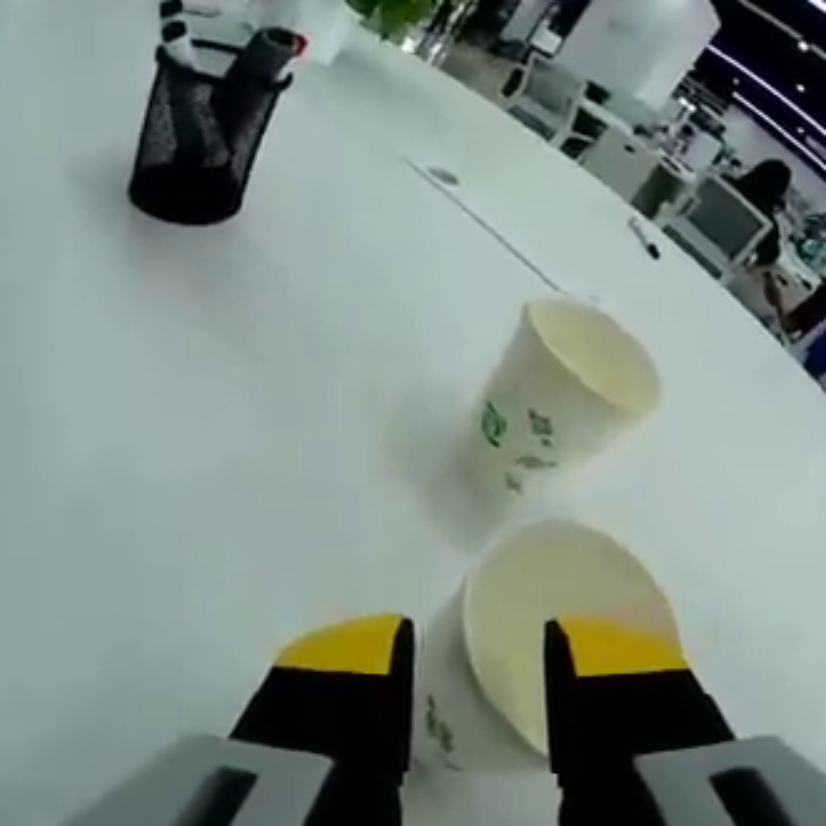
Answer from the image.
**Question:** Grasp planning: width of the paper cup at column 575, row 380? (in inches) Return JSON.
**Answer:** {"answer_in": 2.3}

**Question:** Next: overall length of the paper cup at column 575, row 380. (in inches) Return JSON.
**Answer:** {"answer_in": 3.6}

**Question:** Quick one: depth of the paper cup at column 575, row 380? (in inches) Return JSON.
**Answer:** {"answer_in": 7.8}

